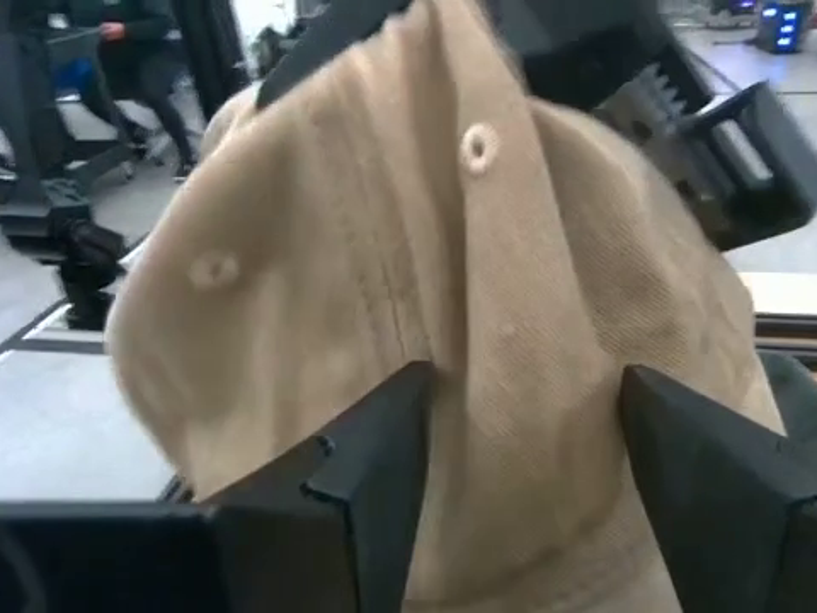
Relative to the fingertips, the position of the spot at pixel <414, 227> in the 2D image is higher.
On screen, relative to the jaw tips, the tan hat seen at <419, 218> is higher.
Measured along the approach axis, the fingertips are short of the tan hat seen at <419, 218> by 1.0 cm.
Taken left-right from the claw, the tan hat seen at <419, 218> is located 2.0 cm left.
